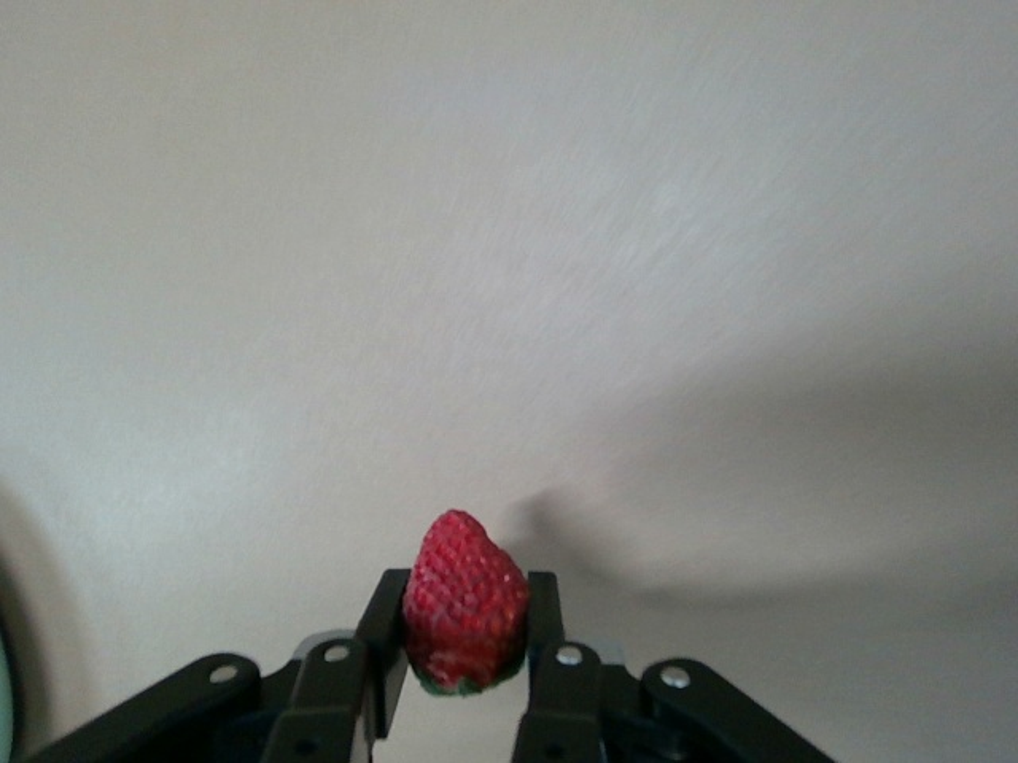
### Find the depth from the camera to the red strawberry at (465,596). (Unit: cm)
13.2cm

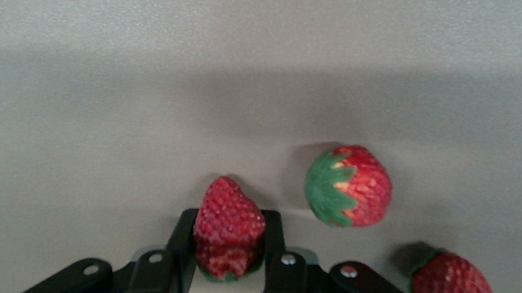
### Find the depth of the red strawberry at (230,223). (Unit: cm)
13.3cm

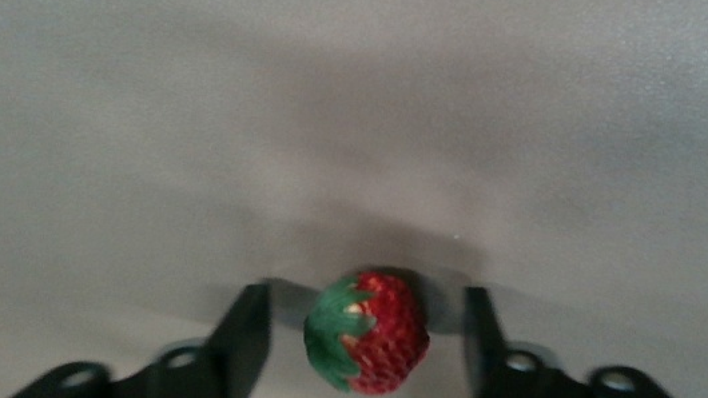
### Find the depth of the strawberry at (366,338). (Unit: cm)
12.7cm

